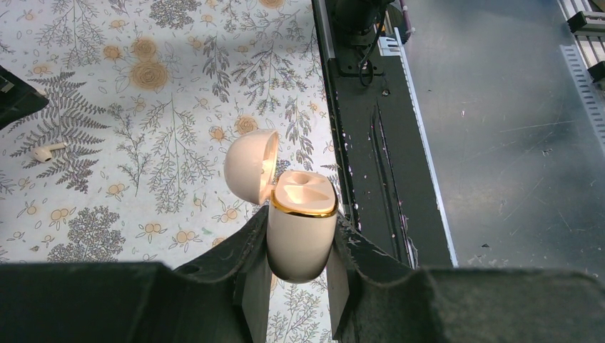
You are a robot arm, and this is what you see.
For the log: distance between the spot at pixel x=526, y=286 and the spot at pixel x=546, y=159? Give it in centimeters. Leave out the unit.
58.4
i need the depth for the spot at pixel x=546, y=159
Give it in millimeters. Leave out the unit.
487
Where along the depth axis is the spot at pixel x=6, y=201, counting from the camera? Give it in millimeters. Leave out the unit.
321
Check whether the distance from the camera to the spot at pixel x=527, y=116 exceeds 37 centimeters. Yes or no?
yes
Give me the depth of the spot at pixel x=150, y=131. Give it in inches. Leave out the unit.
14.7
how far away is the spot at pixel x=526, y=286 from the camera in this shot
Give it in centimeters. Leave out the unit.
3.3
